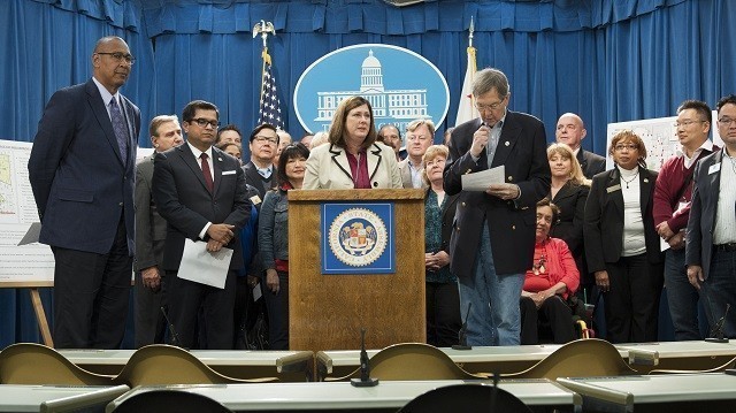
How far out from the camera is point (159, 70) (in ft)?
33.2

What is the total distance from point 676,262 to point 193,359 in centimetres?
437

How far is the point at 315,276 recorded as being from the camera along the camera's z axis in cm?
428

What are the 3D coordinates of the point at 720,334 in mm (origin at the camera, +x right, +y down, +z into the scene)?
(1453, 526, 3924)

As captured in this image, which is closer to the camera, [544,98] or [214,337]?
[214,337]

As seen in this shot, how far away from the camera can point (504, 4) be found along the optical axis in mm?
10203

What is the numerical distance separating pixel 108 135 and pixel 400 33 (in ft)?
18.9

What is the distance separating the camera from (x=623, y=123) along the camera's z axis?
8305mm

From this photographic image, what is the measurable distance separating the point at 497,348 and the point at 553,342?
281 centimetres

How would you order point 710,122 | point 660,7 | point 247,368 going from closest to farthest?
point 247,368 → point 710,122 → point 660,7

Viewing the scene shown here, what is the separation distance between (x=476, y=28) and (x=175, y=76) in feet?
10.7

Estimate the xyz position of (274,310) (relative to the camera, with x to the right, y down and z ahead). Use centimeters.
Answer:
(-62, 69, 634)

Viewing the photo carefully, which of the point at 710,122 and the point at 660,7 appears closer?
the point at 710,122

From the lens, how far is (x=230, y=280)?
5363 millimetres

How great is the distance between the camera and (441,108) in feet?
33.1

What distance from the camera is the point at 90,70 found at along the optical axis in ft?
29.6

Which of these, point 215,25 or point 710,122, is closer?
point 710,122

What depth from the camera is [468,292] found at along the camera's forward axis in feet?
15.5

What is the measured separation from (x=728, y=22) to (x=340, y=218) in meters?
5.52

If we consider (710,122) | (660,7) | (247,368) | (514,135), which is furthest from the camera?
(660,7)

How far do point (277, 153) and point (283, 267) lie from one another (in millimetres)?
1478

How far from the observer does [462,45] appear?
33.5ft

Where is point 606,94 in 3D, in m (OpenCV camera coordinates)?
(2.50, -1.17, 9.96)
